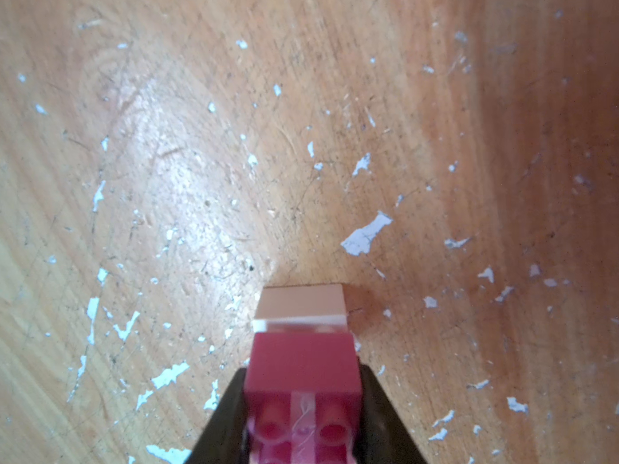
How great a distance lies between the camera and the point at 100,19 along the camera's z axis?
88 mm

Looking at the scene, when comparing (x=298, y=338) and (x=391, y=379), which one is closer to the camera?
(x=298, y=338)

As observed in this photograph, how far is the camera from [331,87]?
3.69 inches

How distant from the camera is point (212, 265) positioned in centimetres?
11.7

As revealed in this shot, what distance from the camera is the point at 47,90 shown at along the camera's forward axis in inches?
3.77

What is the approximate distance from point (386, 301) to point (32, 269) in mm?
144

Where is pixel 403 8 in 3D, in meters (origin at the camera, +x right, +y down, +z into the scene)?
(0.028, -0.062, 0.085)

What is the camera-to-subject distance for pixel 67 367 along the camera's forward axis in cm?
13.8

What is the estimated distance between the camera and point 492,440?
0.474 feet

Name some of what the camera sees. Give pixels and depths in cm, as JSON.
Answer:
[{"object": "pink brick", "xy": [304, 363], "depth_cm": 8.6}, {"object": "white brick", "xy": [301, 306], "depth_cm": 10.8}]

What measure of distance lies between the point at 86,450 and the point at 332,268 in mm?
157

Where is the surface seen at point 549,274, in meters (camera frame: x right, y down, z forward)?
(0.090, 0.014, 0.115)

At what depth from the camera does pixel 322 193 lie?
10.6 cm

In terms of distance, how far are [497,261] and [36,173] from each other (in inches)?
6.82

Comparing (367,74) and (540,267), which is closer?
(367,74)

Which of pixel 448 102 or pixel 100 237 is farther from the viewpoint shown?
pixel 100 237

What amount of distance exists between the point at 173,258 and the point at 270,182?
4.9 cm

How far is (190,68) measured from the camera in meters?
0.092
